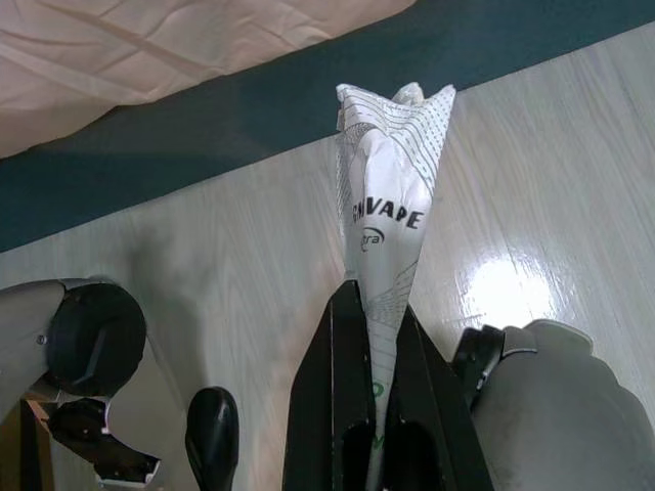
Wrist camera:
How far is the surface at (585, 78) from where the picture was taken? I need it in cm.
Its depth is about 56.7 centimetres.
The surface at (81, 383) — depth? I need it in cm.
28.9 centimetres or so.
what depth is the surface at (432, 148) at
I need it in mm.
Depth: 88 millimetres.
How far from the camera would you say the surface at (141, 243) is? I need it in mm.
Roughly 665 millimetres.
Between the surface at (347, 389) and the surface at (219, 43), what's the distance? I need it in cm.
About 34.5 centimetres.
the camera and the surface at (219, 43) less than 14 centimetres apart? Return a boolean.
False
